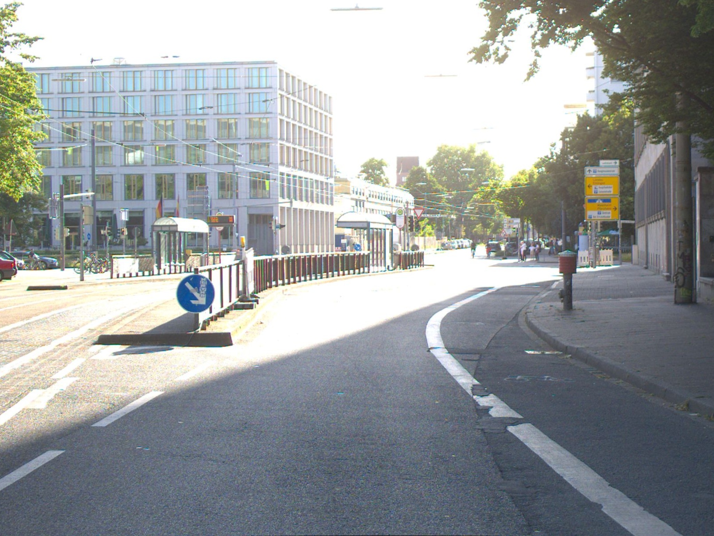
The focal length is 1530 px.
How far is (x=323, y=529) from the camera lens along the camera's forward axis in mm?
8476

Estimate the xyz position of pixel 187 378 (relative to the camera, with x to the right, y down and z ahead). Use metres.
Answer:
(-1.90, 1.23, 17.19)

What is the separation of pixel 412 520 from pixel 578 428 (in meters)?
4.85

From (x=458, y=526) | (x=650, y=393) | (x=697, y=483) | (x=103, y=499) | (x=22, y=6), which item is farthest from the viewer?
(x=22, y=6)

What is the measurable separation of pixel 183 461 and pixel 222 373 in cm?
724

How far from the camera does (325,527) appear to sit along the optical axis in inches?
332

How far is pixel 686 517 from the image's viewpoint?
895cm

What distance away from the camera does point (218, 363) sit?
19497 millimetres

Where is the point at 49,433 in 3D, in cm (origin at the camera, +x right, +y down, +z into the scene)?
(-245, 131, 1222)

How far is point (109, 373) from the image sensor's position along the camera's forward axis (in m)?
17.8

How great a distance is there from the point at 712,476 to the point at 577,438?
2167 mm

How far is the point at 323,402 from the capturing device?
1510 cm

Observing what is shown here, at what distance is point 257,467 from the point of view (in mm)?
10619

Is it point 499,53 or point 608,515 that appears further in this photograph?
point 499,53

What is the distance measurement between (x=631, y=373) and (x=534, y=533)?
10.2m

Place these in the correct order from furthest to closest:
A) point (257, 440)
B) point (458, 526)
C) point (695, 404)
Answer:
point (695, 404) > point (257, 440) > point (458, 526)

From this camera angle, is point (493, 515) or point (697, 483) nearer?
point (493, 515)

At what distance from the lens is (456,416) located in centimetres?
1412

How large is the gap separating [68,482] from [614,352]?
12.4 metres

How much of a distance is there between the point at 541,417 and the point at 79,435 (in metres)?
4.38

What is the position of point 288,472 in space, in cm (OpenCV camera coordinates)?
(-47, 139, 1043)

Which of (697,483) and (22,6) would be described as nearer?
(697,483)

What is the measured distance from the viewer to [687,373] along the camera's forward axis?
1767 cm
